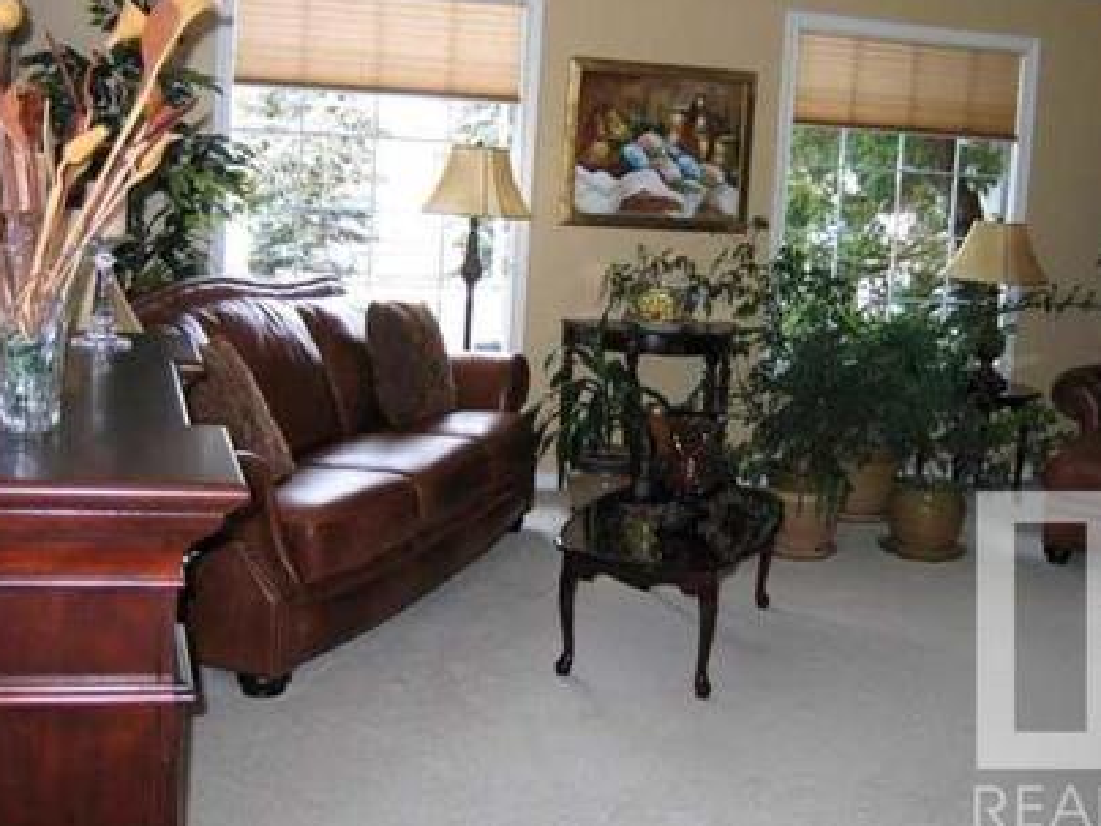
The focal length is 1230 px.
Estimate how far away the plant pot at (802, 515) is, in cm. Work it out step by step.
Opposite edges: (802, 478), (802, 560)
Physical span ≈ 29.6 cm
Apparent span = 560 - 478 = 82 px
Depth = focal length * physical span / apparent span = 1230 * 29.6 / 82 = 444.0 cm
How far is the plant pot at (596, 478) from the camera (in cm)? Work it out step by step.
Opposite edges: (563, 491), (627, 457)
Physical span ≈ 29.0 cm
Apparent span = sqrt((627 - 563)^2 + (491 - 457)^2) = 72 px
Depth = focal length * physical span / apparent span = 1230 * 29.0 / 72 = 495.4 cm
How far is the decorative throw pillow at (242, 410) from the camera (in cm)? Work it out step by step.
Opposite edges: (204, 344), (276, 482)
Physical span ≈ 40.5 cm
Apparent span = sqrt((276 - 204)^2 + (482 - 344)^2) = 156 px
Depth = focal length * physical span / apparent span = 1230 * 40.5 / 156 = 319.3 cm
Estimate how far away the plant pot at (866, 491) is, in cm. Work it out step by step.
Opposite edges: (876, 452), (864, 522)
Physical span ≈ 28.9 cm
Apparent span = sqrt((876 - 864)^2 + (522 - 452)^2) = 71 px
Depth = focal length * physical span / apparent span = 1230 * 28.9 / 71 = 500.7 cm
